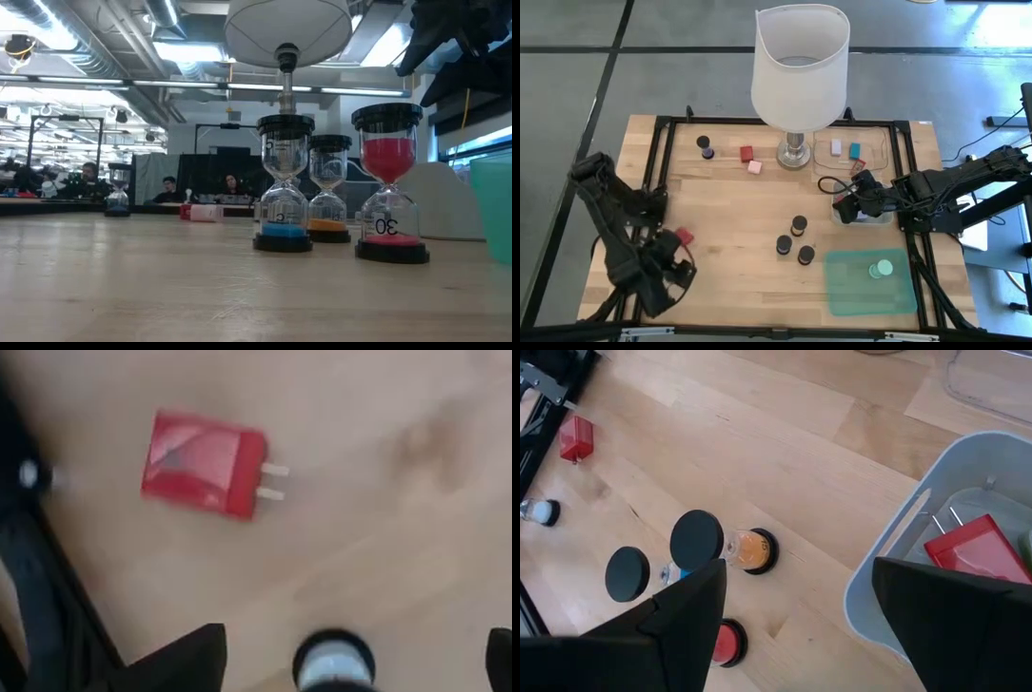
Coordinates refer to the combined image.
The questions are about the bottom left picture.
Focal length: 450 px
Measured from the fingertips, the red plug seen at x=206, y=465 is 15.4 cm away.
